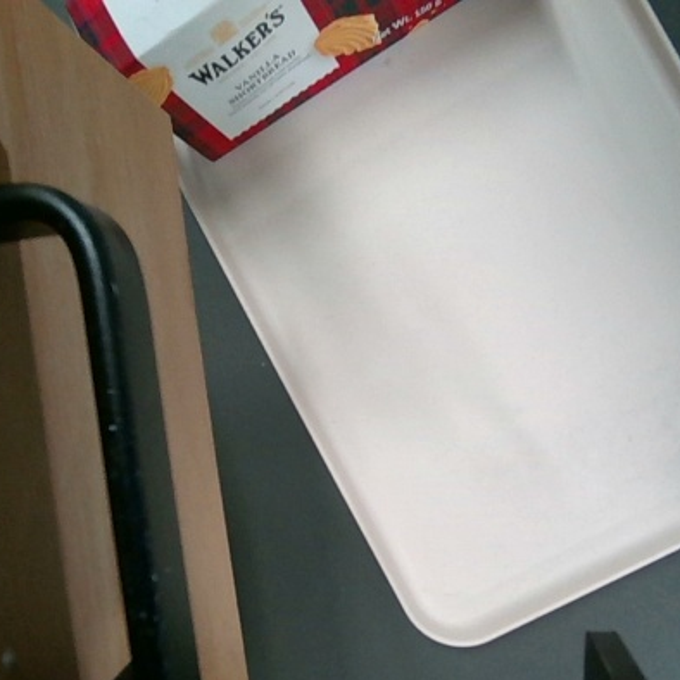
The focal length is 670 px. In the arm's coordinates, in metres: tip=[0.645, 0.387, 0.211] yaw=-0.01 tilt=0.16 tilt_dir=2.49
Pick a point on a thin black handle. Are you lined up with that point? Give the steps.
Thin black handle: at (125, 434)
Spot straight below the gripper: (459, 494)
Error right in the picture ~ -0.037 m
Error up in the picture ~ 0.053 m
Picture right, in the arm's axes = (cos(yaw), sin(yaw)) = (cos(-0.01), sin(-0.01)) = (1.000, -0.010)
Picture up, in the arm's axes = (-sin(yaw), cos(yaw)) = (0.010, 1.000)
Move = error right * picture right + error up * picture up = -0.037 * (1.000, -0.010) + 0.053 * (0.010, 1.000) = (-0.036, 0.053) m
New position = tip + move = (0.645, 0.387) + (-0.036, 0.053) = (0.609, 0.440) m
Length of the move = sqrt((-0.036)**2 + 0.053**2) = 0.064 m
Lined up (within 0.02 m)? 0.064 >= 0.02, so no
